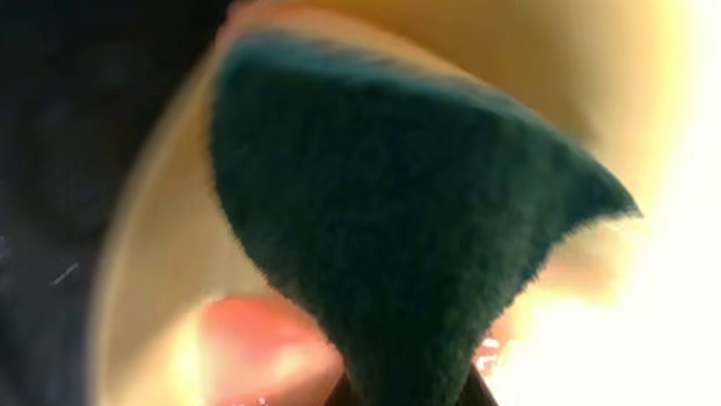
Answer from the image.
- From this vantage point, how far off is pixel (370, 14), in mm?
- 93 mm.
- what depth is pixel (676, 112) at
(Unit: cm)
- 9.3 cm.
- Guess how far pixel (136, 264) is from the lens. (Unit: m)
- 0.109 m.
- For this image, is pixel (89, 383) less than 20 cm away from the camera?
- Yes.
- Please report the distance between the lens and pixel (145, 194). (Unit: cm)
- 10.5 cm.
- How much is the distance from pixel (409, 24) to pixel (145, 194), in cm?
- 5.7 cm.
